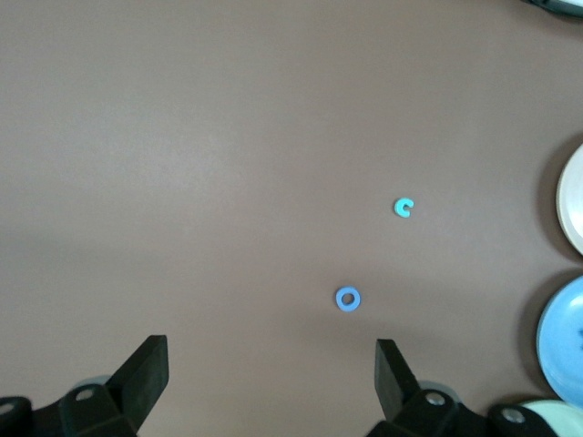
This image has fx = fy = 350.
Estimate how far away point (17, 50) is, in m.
0.462
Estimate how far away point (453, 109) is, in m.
0.487
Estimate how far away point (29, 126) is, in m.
0.464
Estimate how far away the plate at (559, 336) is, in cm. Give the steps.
True size ~ 14.4 cm
Opposite edges: (559, 290), (559, 396)
Size in the image = 396 - 290 = 106 px
Distance from the camera = focal length * true size / size in the image = 350 * 14.4 / 106 = 47.5 cm
